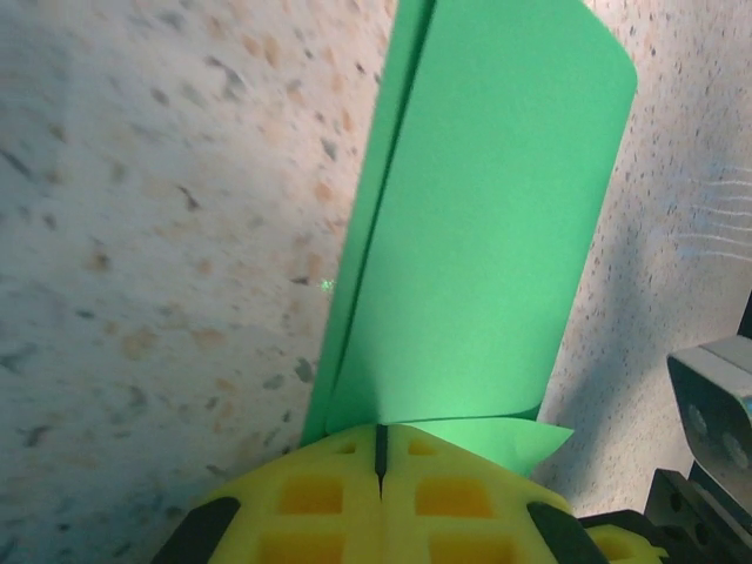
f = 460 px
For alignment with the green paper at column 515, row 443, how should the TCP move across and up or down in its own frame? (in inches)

Right 1.6in / down 1.4in

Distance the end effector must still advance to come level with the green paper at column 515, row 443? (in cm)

3.6cm

